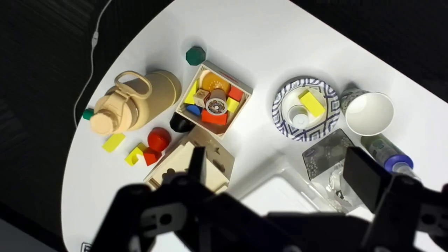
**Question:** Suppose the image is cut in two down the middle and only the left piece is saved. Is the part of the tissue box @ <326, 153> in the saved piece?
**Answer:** No.

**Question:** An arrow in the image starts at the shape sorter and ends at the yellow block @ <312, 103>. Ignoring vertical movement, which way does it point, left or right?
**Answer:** Right.

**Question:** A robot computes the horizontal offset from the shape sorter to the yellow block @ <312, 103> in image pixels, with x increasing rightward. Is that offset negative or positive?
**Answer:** Positive.

